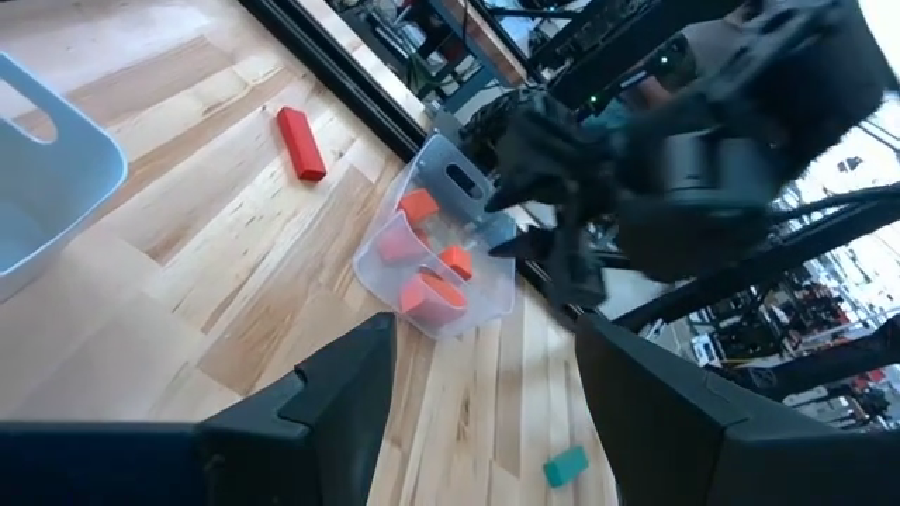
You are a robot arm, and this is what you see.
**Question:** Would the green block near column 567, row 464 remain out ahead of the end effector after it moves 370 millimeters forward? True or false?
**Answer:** false

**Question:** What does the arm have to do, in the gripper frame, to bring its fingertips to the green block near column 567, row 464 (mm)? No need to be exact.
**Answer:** right by 111 millimeters, down by 317 millimeters and forward by 282 millimeters

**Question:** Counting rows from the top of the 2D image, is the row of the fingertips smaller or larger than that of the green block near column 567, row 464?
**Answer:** smaller

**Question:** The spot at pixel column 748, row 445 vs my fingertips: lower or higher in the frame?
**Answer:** lower

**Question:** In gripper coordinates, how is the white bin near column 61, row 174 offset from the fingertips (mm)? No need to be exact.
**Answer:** left by 205 millimeters, up by 17 millimeters and forward by 127 millimeters

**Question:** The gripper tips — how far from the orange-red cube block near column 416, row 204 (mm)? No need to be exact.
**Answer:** 391 millimeters

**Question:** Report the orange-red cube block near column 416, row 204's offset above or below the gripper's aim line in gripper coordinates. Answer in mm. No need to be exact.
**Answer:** down by 58 millimeters

